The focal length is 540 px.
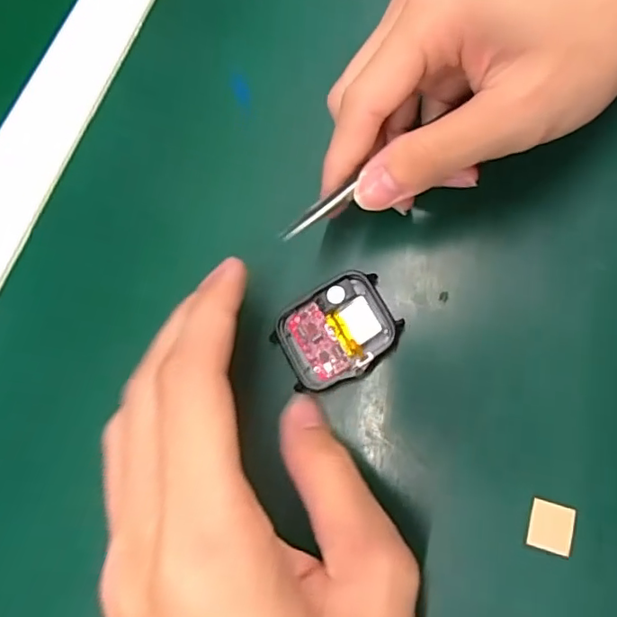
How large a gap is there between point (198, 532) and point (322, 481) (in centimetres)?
5.0

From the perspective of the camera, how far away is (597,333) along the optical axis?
258mm

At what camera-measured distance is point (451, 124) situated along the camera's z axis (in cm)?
18.1

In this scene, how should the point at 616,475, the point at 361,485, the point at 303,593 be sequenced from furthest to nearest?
1. the point at 616,475
2. the point at 361,485
3. the point at 303,593

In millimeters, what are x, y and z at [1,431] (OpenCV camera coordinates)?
(-123, 44, 271)

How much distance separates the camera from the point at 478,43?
17.1cm

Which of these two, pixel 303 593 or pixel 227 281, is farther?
pixel 227 281

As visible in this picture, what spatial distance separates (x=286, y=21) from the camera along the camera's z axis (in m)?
0.285

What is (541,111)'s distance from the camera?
0.563ft

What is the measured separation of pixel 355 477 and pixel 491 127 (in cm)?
12.8

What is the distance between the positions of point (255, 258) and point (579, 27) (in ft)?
0.662

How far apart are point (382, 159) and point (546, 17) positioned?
8.2 centimetres

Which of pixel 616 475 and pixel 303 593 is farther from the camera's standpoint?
pixel 616 475

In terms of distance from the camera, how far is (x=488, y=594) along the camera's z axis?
229 millimetres

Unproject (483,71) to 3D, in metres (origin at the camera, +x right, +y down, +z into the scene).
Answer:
(0.065, -0.088, 0.180)

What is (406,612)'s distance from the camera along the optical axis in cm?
17.2

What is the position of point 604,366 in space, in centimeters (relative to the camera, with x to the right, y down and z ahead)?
(14.7, 2.8, 25.6)

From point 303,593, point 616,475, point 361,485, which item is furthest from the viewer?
point 616,475

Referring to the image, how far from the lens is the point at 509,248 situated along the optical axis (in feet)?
0.895

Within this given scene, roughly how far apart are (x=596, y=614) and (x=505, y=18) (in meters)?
0.228

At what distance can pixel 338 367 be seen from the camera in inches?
8.86
